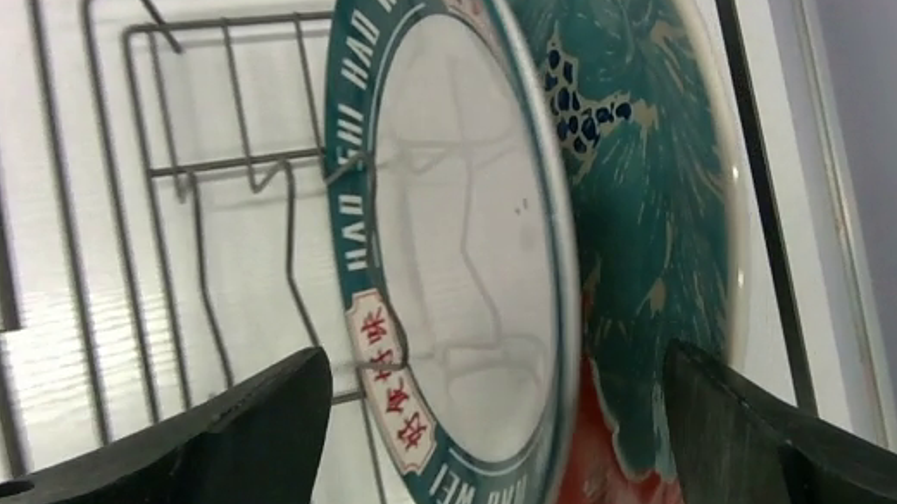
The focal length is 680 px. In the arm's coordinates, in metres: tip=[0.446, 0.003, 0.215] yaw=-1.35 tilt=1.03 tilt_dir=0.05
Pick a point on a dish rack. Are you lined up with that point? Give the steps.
Dish rack: pixel (138, 113)
Spot straight below the gripper: (410, 365)
Error right in the picture ≈ -0.122 m
Error up in the picture ≈ 0.110 m
Picture right, in the arm's axes = (cos(yaw), sin(yaw)) = (cos(-1.35), sin(-1.35)) = (0.219, -0.976)
Picture up, in the arm's axes = (-sin(yaw), cos(yaw)) = (0.976, 0.219)
Move = error right × picture right + error up × picture up = -0.122 × (0.219, -0.976) + 0.110 × (0.976, 0.219) = (0.081, 0.143) m
New position = tip + move = (0.446, 0.003) + (0.081, 0.143) = (0.527, 0.146) m
Length of the move = √(0.081² + 0.143²) = 0.164 m
Lined up (within 0.02 m)? 0.164 ≥ 0.02, so no
